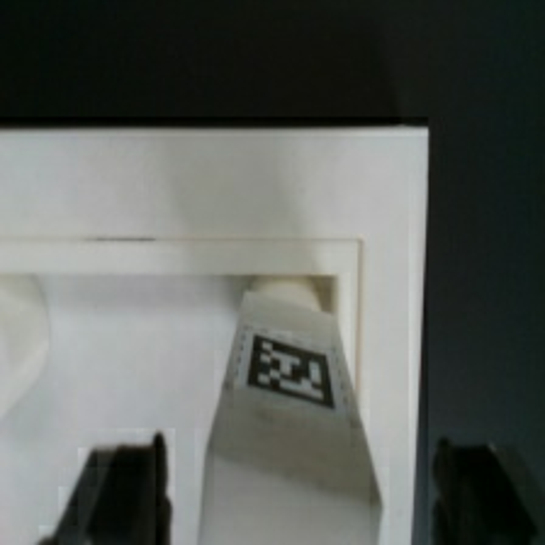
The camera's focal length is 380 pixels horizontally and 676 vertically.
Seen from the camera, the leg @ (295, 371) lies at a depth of 9.3 centimeters.
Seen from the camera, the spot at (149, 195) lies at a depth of 12.5 centimeters.
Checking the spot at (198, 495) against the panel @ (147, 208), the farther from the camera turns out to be the spot at (198, 495).
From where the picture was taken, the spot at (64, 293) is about 15.7 centimeters away.
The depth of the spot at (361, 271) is 12.7 centimeters.
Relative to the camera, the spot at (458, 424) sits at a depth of 16.5 centimeters.
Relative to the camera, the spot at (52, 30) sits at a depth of 14.7 centimeters.
